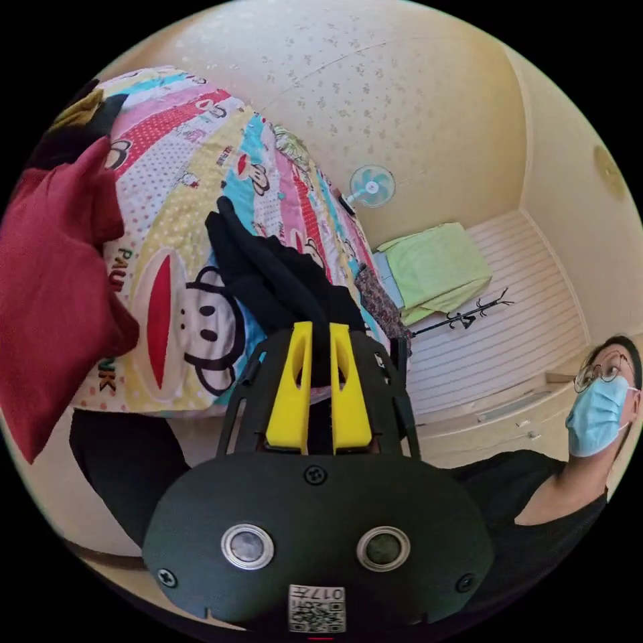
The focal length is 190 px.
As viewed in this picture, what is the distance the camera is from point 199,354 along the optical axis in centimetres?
21.6

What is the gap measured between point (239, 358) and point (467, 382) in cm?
266.3

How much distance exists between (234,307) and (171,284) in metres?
0.107

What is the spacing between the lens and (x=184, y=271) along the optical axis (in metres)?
0.228

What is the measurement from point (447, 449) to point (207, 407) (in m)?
1.504

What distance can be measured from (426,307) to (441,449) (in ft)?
5.119

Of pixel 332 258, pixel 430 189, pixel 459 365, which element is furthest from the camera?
pixel 459 365

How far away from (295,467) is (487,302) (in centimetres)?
275.3

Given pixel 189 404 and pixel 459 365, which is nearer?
pixel 189 404

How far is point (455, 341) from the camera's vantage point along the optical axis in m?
2.077

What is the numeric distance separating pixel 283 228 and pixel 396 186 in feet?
5.681

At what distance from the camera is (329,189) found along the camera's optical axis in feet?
4.171

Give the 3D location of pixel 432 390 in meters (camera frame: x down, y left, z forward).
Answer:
(0.846, -1.430, 2.201)

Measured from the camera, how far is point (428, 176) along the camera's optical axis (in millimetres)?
1393

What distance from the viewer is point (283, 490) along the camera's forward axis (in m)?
0.041

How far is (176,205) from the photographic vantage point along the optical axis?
23.1cm

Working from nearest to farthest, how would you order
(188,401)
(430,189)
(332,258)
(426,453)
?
(188,401) → (332,258) → (426,453) → (430,189)

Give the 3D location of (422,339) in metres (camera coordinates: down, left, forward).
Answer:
(0.158, -1.301, 2.313)

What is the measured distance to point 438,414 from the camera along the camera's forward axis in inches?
81.50

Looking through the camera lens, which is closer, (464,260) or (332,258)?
(332,258)

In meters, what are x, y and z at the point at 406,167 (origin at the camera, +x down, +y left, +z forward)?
(-1.535, -0.777, 1.314)

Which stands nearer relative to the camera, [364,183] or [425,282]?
[364,183]

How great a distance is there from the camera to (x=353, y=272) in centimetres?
90.1
